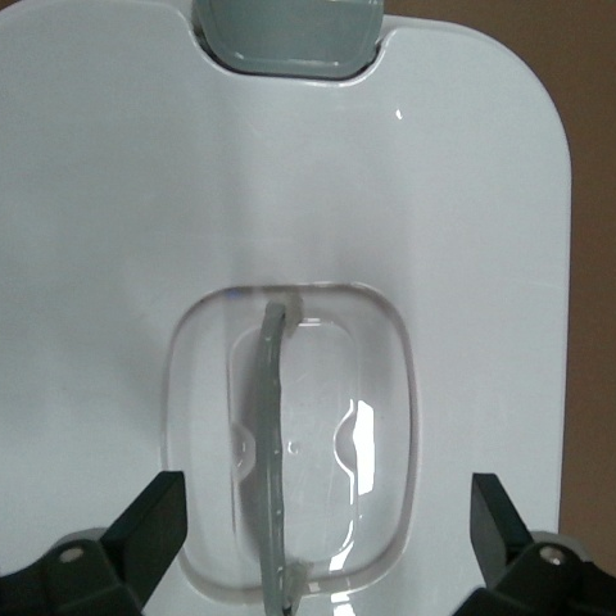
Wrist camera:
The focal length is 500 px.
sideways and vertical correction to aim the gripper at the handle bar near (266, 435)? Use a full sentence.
Relative to where the gripper currently aims, the handle bar near (266, 435) lies 2.7cm to the left and 1.1cm up.
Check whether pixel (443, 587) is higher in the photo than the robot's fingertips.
No.
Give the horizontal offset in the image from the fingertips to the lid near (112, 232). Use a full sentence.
I need to move sideways to line up with the lid near (112, 232), and the move is 7.5cm to the left.
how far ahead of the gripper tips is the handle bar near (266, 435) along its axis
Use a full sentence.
The approach depth from the fingertips to the handle bar near (266, 435) is about 3.4cm.
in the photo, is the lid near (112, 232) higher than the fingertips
Yes.
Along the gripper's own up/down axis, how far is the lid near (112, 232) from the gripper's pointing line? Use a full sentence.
In the gripper's frame, the lid near (112, 232) sits relative to its pointing line, up or down, at 8.9cm up.
